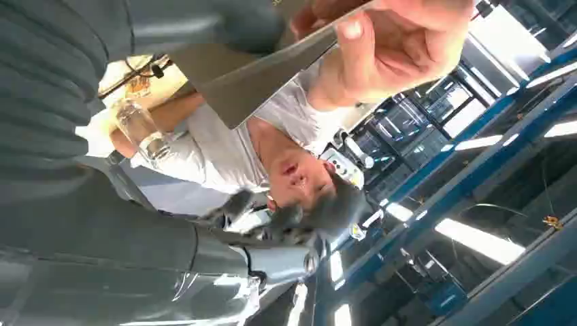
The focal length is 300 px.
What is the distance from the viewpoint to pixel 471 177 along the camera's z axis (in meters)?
3.630

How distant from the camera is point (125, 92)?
0.554m

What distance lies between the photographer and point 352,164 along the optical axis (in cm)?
215.1

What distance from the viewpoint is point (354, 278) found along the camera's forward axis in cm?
407.8

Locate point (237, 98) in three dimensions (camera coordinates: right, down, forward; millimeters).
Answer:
(-73, -95, 415)

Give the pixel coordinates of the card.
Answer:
(265, 71)

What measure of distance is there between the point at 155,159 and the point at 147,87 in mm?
151

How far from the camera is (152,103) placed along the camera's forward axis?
2.162 ft

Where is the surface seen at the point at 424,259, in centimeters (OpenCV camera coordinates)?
(99.1, 69.1, 213.3)

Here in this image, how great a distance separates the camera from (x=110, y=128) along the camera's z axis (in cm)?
62.6

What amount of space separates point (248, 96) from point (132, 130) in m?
0.288

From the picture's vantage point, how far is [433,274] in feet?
6.633

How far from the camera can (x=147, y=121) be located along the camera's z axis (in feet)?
1.870
